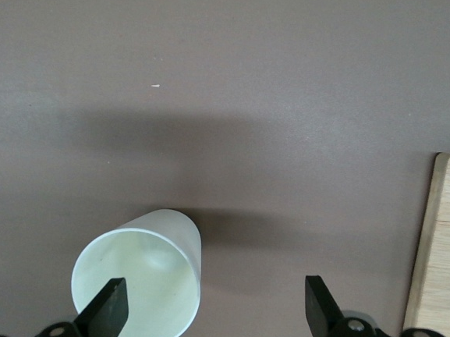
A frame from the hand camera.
Question: After a quarter turn to the right, which edge would the cup seen at [153, 252] be closer to, the top or bottom?
Answer: top

Question: Swinging the camera right or left would put the wooden cutting board seen at [446, 296] farther from the centre of view. Which is it?
Answer: left

